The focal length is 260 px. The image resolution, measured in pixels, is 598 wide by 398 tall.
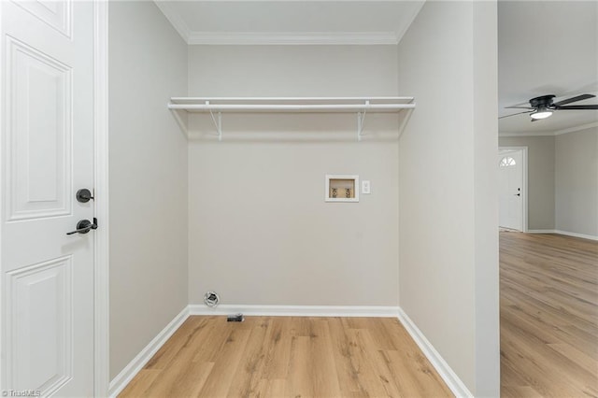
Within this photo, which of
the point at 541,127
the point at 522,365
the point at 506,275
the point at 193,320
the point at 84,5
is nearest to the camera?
the point at 84,5

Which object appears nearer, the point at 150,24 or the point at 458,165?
the point at 458,165

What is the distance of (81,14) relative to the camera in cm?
128

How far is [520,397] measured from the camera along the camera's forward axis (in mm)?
1396

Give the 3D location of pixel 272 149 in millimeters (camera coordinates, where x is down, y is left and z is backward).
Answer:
(-459, 244, -2342)

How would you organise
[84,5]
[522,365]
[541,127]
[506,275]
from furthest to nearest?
1. [541,127]
2. [506,275]
3. [522,365]
4. [84,5]

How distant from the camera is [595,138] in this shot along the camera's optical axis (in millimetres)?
5582

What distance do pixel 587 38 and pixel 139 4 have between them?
12.9 feet

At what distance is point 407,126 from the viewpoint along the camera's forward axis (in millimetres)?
2121

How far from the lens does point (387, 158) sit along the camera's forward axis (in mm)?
2336

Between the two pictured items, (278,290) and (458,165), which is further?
(278,290)

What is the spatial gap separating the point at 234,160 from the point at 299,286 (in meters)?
1.31

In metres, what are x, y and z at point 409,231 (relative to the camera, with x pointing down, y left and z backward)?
(0.26, -0.91, -2.10)

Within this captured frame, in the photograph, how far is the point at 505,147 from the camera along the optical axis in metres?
6.49

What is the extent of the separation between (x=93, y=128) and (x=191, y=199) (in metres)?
1.08

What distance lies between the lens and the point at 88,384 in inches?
52.4

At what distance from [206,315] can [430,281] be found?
1.92 m

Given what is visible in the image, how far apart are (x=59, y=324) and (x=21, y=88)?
1044mm

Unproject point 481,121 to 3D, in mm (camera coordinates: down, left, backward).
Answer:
(-388, -918, -1283)

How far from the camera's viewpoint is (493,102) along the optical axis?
1.29m

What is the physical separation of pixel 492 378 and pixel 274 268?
1637 mm

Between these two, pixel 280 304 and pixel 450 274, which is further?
pixel 280 304

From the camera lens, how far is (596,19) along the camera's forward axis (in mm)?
2203
